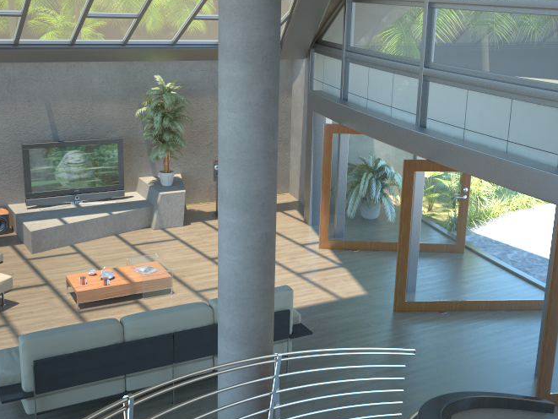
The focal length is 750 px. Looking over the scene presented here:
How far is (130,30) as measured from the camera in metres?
10.9

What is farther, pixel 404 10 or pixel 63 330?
pixel 404 10

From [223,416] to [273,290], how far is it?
97 cm

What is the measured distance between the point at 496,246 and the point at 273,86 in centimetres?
560

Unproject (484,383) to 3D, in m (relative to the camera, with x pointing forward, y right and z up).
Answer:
(7.75, 2.16, -1.82)

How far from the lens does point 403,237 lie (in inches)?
361

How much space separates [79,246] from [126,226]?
35.9 inches

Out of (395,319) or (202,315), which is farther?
(395,319)

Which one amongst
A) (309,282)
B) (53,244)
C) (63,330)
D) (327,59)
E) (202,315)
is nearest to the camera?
(63,330)

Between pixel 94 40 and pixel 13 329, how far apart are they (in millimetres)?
4470

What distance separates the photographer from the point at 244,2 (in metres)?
4.38

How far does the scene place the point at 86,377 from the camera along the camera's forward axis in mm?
6821

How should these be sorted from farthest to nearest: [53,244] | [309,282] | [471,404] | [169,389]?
1. [53,244]
2. [309,282]
3. [471,404]
4. [169,389]

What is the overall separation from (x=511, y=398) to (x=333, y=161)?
6.69 metres

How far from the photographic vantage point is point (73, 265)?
35.5ft

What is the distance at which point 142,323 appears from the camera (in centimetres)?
700

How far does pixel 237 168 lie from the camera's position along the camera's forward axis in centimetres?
467

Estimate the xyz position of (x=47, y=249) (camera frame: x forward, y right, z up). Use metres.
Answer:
(11.41, -3.43, -0.59)

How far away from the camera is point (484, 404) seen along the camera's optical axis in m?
4.60

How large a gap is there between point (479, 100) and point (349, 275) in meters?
3.41

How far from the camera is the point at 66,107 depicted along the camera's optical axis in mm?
12460

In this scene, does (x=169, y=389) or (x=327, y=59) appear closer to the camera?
(x=169, y=389)

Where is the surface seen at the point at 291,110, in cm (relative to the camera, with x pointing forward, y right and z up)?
(1437, 25, 191)
